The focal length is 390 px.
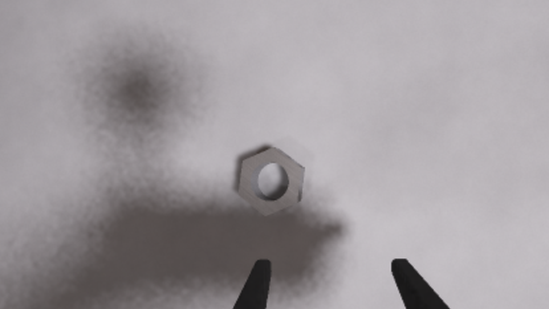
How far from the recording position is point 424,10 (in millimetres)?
212

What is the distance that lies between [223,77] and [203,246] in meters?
0.099

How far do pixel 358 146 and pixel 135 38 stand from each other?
151 mm

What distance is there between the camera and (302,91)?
8.81 inches

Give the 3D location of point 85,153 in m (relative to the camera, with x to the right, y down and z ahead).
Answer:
(-0.115, -0.001, 0.248)

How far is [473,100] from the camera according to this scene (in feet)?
0.674

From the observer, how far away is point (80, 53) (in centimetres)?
25.2

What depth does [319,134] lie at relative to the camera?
0.725ft

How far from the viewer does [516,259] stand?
19.8 cm

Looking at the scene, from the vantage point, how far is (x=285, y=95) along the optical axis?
8.89 inches

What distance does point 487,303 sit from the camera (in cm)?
20.0

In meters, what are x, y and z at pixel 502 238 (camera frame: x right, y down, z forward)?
(0.121, 0.044, 0.200)

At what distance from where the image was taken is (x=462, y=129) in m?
0.206

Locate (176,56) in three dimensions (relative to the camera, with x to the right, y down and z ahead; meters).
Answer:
(-0.059, -0.059, 0.240)

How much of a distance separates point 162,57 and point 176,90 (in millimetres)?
22
